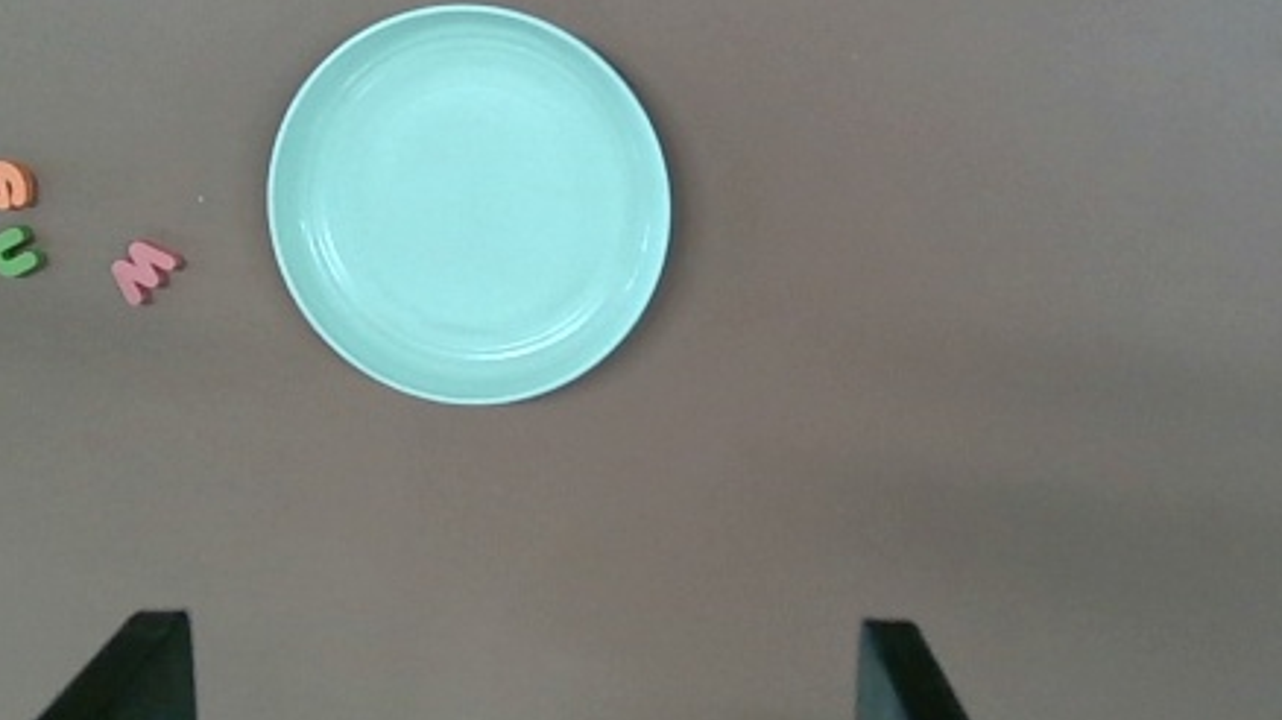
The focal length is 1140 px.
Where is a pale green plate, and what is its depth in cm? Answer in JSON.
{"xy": [469, 177], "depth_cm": 57.1}
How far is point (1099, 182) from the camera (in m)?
0.555
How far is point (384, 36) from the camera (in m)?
0.546
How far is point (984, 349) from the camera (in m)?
0.574
